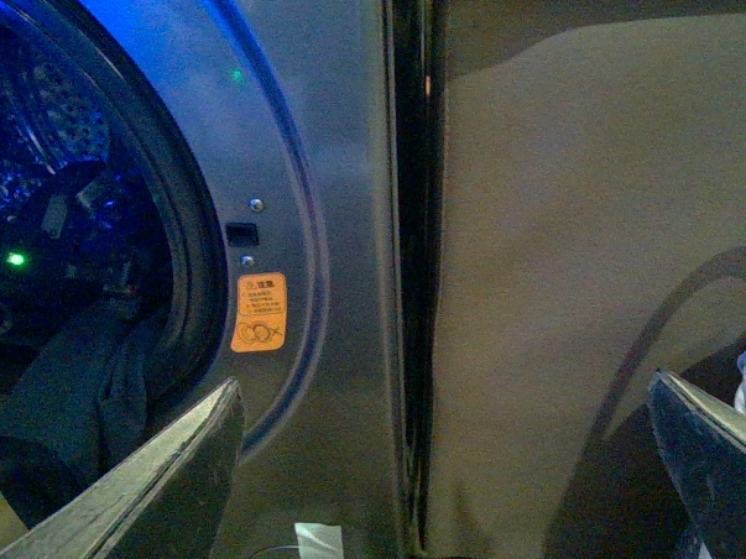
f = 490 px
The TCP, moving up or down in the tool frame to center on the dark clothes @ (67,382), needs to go 18 centimeters down.
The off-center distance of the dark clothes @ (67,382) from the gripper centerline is 25 centimeters to the left.
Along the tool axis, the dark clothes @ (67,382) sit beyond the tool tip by 19 centimeters.
